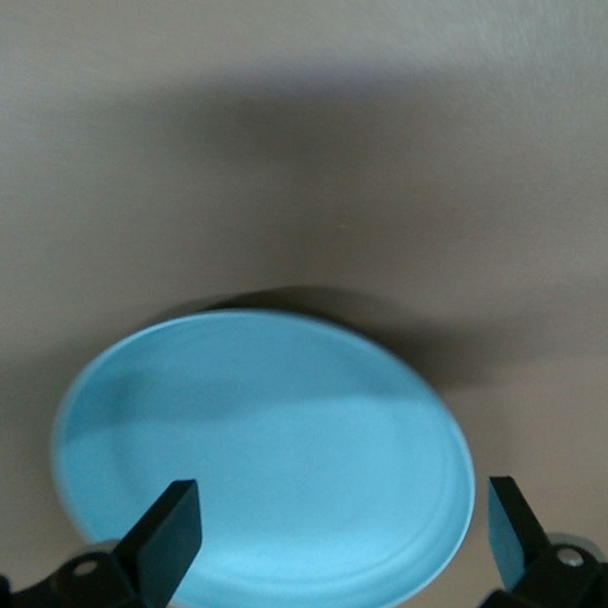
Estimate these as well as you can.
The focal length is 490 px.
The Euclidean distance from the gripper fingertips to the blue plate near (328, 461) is 91 millimeters.
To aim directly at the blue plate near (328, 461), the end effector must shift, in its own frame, down.
